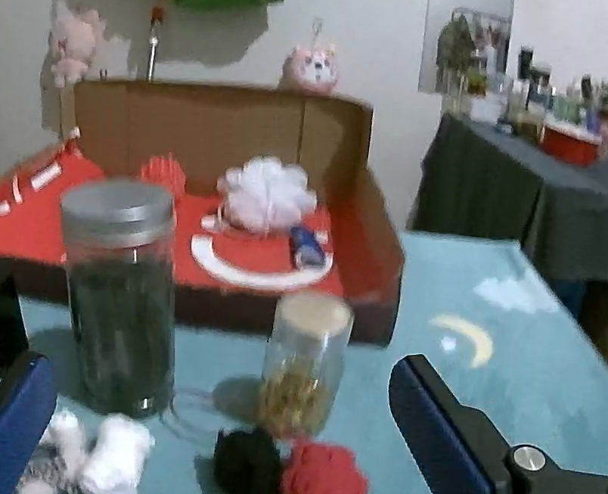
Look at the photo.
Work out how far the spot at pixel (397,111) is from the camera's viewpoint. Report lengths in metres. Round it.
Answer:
1.37m.
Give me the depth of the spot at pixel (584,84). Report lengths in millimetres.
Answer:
1221mm.
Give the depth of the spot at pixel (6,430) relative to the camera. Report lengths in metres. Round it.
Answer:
0.07m.
